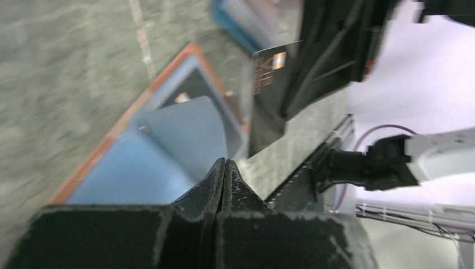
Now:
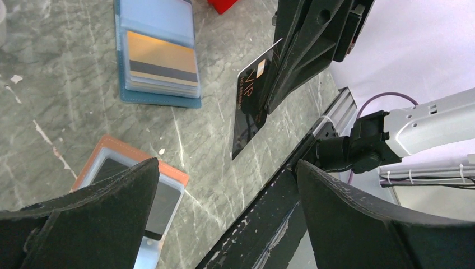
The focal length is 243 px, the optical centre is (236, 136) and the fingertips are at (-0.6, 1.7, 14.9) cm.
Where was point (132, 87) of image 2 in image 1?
[224, 9]
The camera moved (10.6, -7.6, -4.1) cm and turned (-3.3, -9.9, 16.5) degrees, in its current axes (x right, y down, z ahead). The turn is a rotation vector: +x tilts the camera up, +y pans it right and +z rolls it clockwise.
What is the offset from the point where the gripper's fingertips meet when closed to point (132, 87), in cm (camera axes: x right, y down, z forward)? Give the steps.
In image 1: (224, 9)
Lens distortion: small
Corrected for the turn = (224, 9) rotated by (3.3, 9.9, -16.5) degrees = (227, -5)
Parallax in x = 227 - 132 = 95 px
Pixels from centre = 227 - 236 = -9 px
Depth = (focal length × move right - pixels from centre × move ahead) / parallax = (243 × 10.6 - (-9) × (-4.1)) / 95 = (2575.8 - 36.9) / 95 = 2538.9 / 95 = 26.7 cm
Right of the camera ≈ -11.6 cm
Down from the camera ≈ -5.4 cm
Offset = (right, down, depth) - fingertips = (-11.6, -5.4, 26.7) - (-0.6, 1.7, 14.9) = (-11.0, -7.1, 11.8) cm
Between the fingers? no
